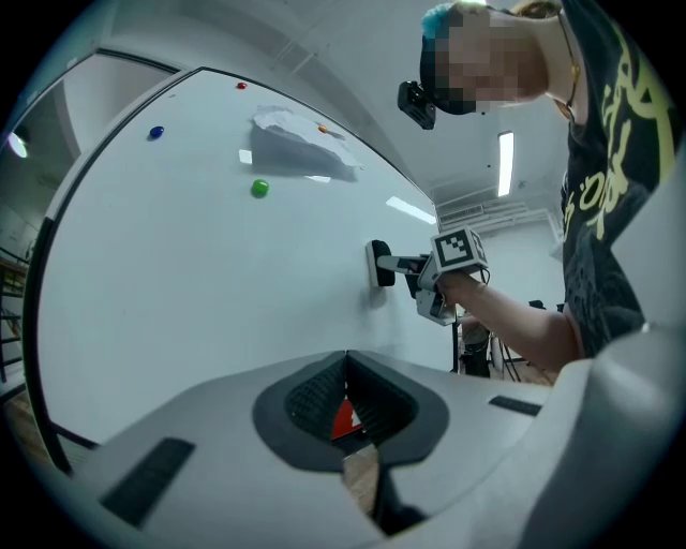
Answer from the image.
Which is the far one, the eraser near column 381, row 251 or point column 445, row 238? Answer in a sentence.
Between the eraser near column 381, row 251 and point column 445, row 238, the greater distance from the camera belongs to the eraser near column 381, row 251.

Check which of point column 481, row 191 and point column 247, row 339 is farther from the camera. Answer in a sentence.
Between point column 481, row 191 and point column 247, row 339, the greater distance from the camera belongs to point column 481, row 191.

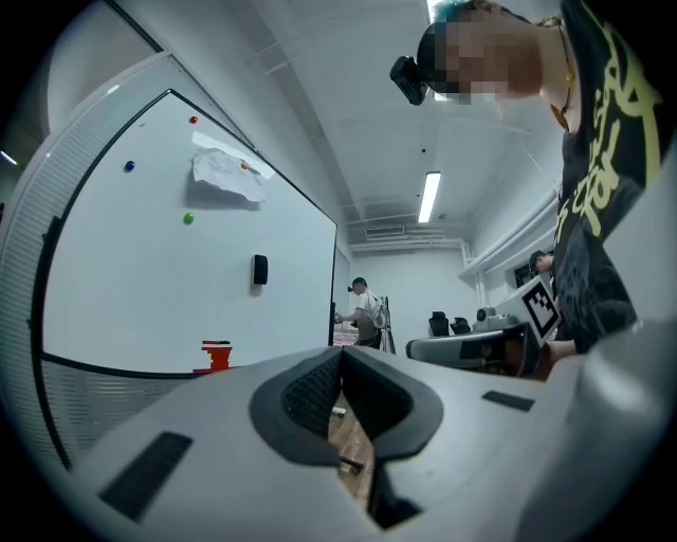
Which is the far one, the eraser near column 260, row 269 or point column 314, row 260? Answer in a sentence.
Between the eraser near column 260, row 269 and point column 314, row 260, the greater distance from the camera belongs to point column 314, row 260.

Check which of point column 288, row 190 and point column 371, row 179 is farther from the camera. Answer in a sentence.
Between point column 288, row 190 and point column 371, row 179, the greater distance from the camera belongs to point column 371, row 179.

